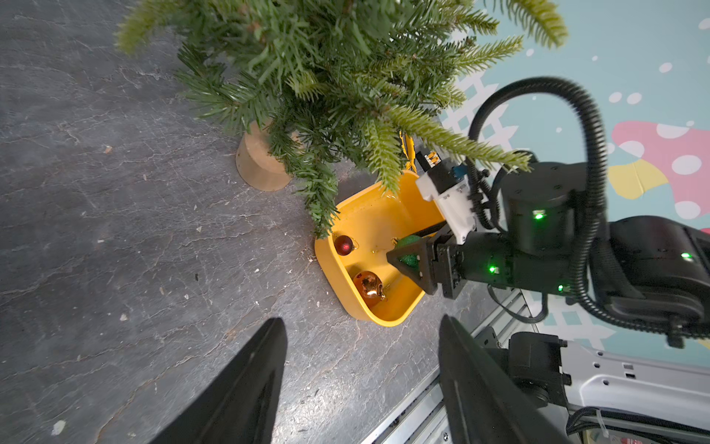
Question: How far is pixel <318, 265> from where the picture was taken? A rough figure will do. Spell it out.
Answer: Fourteen inches

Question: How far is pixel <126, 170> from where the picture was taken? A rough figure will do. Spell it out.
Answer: Ten inches

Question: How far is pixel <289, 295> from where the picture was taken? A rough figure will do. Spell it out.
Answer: Thirteen inches

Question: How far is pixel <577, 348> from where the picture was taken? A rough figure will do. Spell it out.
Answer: Fourteen inches

